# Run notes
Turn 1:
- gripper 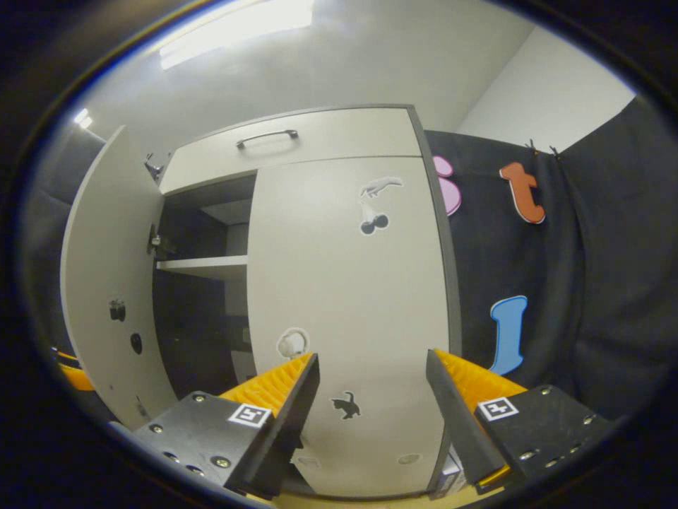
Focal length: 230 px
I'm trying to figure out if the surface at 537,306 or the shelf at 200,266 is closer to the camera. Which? That's the shelf at 200,266.
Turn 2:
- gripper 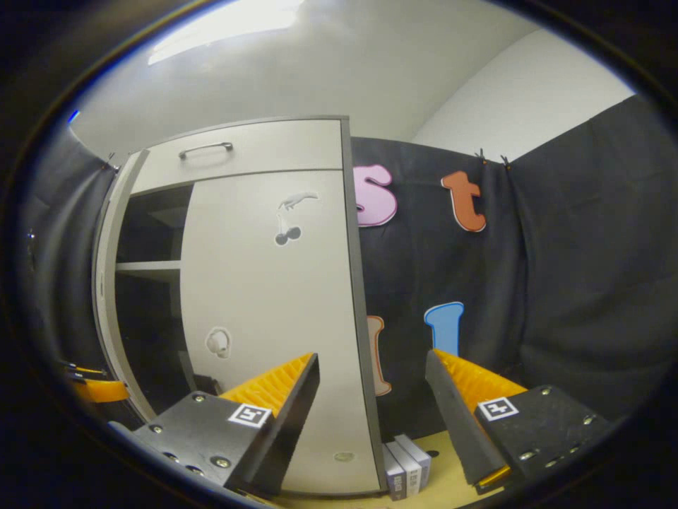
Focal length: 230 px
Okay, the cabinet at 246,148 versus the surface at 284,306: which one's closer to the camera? The surface at 284,306.
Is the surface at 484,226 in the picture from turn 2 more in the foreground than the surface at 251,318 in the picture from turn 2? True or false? false
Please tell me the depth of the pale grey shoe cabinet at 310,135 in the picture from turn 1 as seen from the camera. Maybe 13.0 inches.
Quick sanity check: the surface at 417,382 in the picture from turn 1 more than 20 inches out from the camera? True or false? false
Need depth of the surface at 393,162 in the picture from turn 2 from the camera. The depth is 27.8 inches.
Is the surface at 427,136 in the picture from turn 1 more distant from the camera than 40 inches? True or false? false
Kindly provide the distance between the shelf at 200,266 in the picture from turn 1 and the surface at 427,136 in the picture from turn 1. Straight line: 31.5 inches.
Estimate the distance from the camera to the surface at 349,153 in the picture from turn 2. 13.8 inches, roughly.
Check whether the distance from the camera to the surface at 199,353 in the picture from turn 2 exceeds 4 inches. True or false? true
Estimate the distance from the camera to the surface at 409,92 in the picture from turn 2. The depth is 52.9 inches.
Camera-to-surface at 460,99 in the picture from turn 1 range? Roughly 51.4 inches from the viewpoint.
